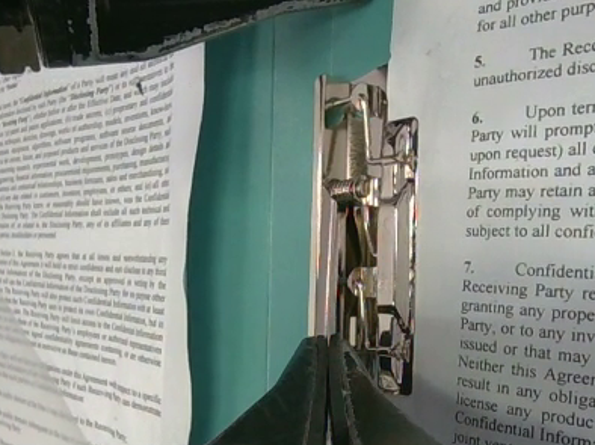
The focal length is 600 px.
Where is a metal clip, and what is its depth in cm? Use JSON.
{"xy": [363, 300], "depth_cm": 14.4}
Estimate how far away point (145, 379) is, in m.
0.195
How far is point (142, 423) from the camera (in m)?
0.195
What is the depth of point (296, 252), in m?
0.159
